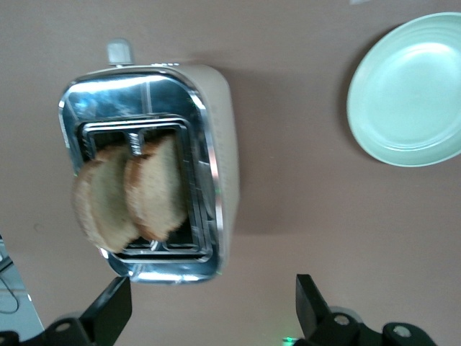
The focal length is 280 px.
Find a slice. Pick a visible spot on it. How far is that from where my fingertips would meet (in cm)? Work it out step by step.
Where the fingertips would meet: pixel (215, 281), depth ≈ 16.4 cm
Slice: pixel (154, 190), depth ≈ 26.1 cm
Forward = object depth − fingertip depth = 26.1 − 16.4 = 9.7 cm
Right of the fingertips ≈ -6.3 cm
Down from the fingertips ≈ -4.9 cm
Straight-line distance = √(forward² + right² + down²) = √(9.7² + (-6.3)² + (-4.9)²) = 12.6 cm
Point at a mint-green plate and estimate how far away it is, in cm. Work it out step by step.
Pixel: (404, 97)
Edges: (404, 24), (404, 166)
Apparent size = 166 − 24 = 142 px
Physical size ≈ 19.1 cm
Depth = focal length × physical size ÷ apparent size = 280 × 19.1 ÷ 142 = 37.7 cm
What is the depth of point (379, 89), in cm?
38.7
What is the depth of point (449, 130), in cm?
39.7
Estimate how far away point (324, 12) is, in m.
0.36
